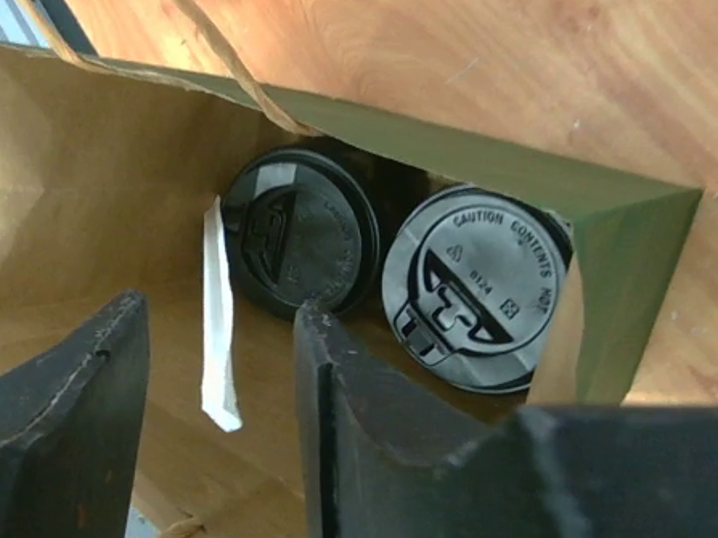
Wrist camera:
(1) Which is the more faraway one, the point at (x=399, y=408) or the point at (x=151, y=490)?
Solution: point at (x=151, y=490)
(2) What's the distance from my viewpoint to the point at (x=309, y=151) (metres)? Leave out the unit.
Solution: 0.328
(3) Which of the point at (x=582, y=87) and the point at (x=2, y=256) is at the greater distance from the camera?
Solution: point at (x=582, y=87)
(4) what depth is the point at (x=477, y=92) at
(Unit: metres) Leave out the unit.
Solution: 0.405
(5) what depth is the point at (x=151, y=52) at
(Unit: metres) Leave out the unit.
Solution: 0.520
